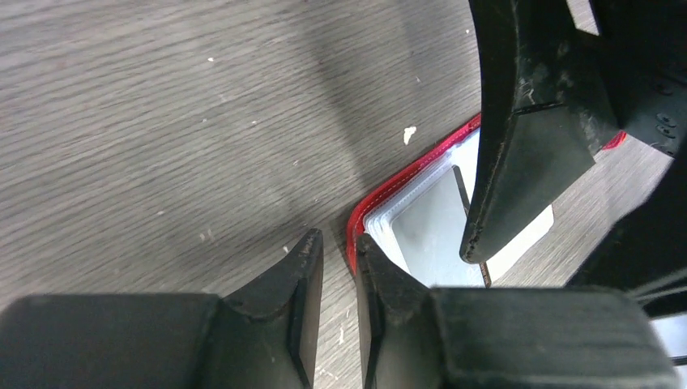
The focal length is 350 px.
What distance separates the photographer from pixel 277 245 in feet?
0.480

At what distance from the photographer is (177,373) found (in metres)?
0.030

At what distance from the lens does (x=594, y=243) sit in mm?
313

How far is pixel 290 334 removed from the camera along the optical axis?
0.064 m

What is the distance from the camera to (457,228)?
0.184 metres

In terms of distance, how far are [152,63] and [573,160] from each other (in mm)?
151

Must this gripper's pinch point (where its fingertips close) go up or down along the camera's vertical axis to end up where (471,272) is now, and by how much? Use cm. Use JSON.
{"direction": "down", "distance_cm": 2.6}

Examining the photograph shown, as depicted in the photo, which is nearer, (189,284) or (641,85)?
(641,85)

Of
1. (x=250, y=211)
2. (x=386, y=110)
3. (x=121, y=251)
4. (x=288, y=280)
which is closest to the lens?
(x=288, y=280)

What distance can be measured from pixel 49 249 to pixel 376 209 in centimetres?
12.0

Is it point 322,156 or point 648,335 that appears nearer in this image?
point 648,335

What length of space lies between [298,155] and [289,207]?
2.2cm

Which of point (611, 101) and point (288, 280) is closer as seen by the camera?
point (288, 280)

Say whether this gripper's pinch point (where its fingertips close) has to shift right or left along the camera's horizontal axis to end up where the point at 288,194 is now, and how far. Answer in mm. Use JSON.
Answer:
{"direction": "left", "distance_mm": 20}

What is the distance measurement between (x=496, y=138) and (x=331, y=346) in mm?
121

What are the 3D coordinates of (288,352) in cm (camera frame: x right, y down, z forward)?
(-1.0, 2.8, 6.2)

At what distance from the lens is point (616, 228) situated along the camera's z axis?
3.37 inches

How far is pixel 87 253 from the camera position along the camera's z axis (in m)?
0.111

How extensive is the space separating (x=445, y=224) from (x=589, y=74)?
0.301 ft

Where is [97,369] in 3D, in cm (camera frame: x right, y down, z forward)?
(-2.1, 1.5, 3.0)

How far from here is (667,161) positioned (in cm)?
38.3

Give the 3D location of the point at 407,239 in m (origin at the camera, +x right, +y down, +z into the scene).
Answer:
(0.031, 0.020, 0.165)

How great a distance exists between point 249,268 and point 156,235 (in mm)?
37

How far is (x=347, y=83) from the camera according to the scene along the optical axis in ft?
0.500

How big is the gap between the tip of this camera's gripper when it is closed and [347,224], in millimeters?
13

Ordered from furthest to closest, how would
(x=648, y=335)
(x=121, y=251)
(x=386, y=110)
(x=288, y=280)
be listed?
(x=386, y=110) > (x=121, y=251) > (x=288, y=280) > (x=648, y=335)

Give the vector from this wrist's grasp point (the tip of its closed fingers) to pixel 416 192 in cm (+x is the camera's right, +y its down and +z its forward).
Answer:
(3.7, -2.0, 1.6)
